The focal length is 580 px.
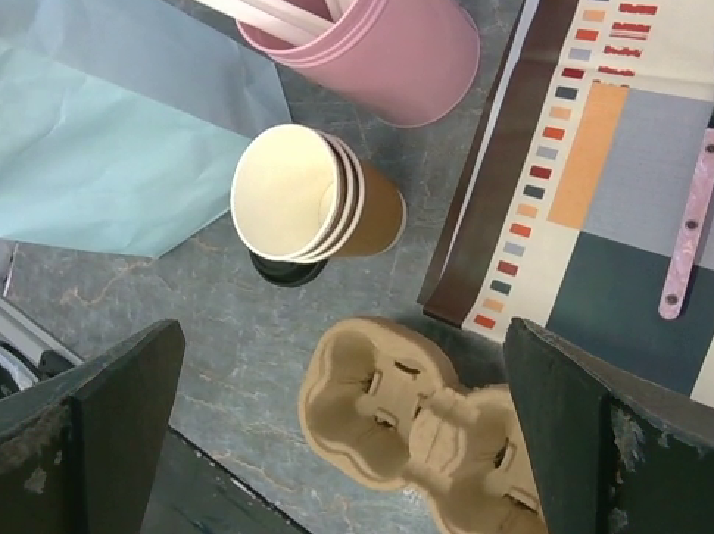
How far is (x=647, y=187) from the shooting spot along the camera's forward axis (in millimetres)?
363

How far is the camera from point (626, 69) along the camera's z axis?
37.3 centimetres

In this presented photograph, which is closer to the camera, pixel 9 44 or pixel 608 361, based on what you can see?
pixel 9 44

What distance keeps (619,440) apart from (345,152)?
297 mm

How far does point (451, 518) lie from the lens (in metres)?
0.356

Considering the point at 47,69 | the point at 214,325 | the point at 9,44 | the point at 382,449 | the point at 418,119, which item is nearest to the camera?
the point at 9,44

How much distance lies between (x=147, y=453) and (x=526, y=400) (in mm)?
86

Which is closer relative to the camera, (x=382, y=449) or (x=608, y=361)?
(x=608, y=361)

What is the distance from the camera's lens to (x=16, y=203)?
43.6cm

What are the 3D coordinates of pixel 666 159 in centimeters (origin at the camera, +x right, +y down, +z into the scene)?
(19.3, -6.7, 35.8)

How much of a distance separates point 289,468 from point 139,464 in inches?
15.55

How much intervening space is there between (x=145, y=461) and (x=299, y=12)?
312 mm

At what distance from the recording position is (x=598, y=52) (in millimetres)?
383

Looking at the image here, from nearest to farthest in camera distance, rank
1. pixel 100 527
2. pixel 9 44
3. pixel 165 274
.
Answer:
pixel 100 527, pixel 9 44, pixel 165 274

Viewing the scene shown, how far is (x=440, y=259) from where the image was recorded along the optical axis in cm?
43.4

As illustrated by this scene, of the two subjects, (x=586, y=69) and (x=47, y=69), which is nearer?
(x=47, y=69)

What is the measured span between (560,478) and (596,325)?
0.282m

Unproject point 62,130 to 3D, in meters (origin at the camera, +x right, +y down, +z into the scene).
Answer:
(-0.199, -0.092, 0.381)

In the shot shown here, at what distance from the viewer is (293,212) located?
1.409 ft

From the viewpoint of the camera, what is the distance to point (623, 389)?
0.096 m

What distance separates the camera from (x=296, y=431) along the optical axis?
1.614 ft

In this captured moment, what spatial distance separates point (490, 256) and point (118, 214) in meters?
0.314

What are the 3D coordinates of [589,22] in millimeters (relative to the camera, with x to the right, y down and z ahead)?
(159, -167, 387)
